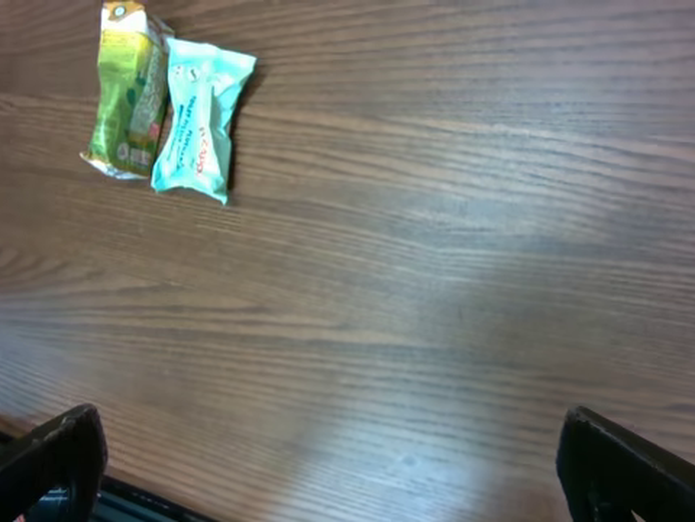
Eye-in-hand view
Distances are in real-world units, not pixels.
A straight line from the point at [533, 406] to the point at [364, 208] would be nineteen centimetres long.
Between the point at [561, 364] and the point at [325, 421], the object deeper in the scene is the point at [325, 421].
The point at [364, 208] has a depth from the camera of thirty-seven centimetres.
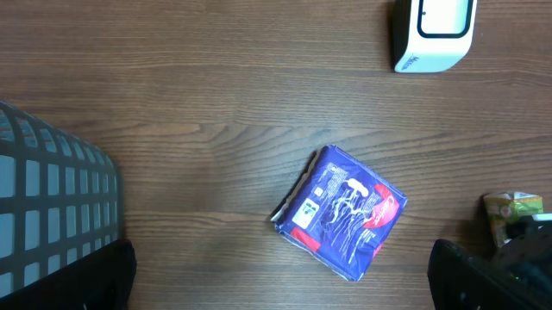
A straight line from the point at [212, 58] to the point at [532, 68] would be fifty-one centimetres long.
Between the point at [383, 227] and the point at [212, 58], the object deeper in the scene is the point at [212, 58].
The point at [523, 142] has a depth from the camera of forty-three centimetres.
